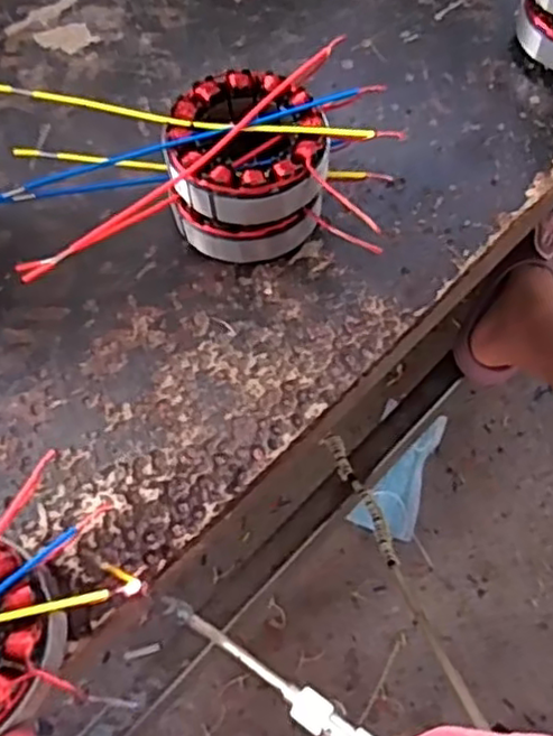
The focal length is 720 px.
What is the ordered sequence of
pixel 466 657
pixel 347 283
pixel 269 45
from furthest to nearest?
1. pixel 466 657
2. pixel 269 45
3. pixel 347 283

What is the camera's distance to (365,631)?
0.879m

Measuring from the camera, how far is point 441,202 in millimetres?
439

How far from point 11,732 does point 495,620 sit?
0.680 meters

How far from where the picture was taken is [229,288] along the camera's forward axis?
16.68 inches

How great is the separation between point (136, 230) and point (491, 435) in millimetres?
657

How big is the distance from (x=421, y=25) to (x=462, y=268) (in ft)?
0.698

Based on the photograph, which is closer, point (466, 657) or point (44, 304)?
point (44, 304)

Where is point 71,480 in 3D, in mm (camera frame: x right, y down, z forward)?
(-101, 54, 384)

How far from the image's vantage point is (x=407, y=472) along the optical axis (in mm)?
928

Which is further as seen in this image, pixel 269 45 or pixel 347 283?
pixel 269 45

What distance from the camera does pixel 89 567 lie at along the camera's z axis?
366 mm

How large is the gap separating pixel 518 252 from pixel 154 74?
1.514ft

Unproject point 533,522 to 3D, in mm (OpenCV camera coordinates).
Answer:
(324, 193, 896)

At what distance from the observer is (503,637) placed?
0.859 metres

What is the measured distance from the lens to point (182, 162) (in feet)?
1.206

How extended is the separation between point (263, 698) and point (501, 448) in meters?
0.414

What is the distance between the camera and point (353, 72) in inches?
19.19

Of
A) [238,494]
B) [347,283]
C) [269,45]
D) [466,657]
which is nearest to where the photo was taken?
[238,494]

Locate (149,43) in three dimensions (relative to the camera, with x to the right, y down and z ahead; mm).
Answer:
(-90, -233, 508)

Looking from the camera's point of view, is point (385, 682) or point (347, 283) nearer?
point (347, 283)

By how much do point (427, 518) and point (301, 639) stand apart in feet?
0.681

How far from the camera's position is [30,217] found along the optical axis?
1.476 feet
